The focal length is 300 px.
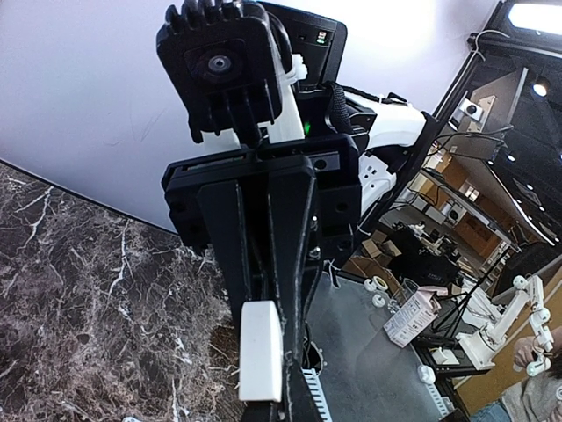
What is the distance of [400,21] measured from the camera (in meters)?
0.511

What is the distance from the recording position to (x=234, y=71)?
9.5 cm

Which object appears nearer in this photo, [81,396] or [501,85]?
[81,396]

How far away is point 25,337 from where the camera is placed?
0.246 m

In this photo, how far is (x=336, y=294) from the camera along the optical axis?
727 millimetres

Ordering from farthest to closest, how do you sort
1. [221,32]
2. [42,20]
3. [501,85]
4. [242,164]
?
[501,85] > [42,20] > [242,164] > [221,32]

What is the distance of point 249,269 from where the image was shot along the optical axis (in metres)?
0.112

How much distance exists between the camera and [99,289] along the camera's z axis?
376mm

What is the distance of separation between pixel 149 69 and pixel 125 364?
1.602ft

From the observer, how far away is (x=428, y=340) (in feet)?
2.346

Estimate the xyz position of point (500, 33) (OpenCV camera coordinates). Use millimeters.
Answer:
(507, -397, 455)

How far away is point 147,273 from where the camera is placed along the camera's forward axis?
1.506ft

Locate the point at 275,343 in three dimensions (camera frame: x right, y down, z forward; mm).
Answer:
(1, 40, 86)

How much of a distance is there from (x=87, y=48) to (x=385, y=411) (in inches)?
34.65

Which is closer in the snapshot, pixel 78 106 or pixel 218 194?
pixel 218 194

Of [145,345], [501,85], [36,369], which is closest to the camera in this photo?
[36,369]

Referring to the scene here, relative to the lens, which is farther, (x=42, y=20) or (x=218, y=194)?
(x=42, y=20)

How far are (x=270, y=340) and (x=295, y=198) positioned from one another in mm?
59

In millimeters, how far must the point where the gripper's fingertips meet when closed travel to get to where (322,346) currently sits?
491

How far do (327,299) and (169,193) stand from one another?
61.9cm

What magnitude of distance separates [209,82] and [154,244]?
483 mm

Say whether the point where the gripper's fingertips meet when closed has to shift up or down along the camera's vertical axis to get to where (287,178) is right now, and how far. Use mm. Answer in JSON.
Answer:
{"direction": "up", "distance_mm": 68}

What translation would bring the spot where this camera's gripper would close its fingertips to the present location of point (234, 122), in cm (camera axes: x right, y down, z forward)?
(-1.7, -8.9, 2.0)

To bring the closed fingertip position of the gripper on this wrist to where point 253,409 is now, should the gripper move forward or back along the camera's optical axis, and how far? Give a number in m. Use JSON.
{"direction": "back", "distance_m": 0.028}

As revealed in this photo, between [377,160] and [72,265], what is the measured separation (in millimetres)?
499

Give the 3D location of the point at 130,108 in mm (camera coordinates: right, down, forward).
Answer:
(-277, -200, 515)

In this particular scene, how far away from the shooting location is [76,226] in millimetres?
441
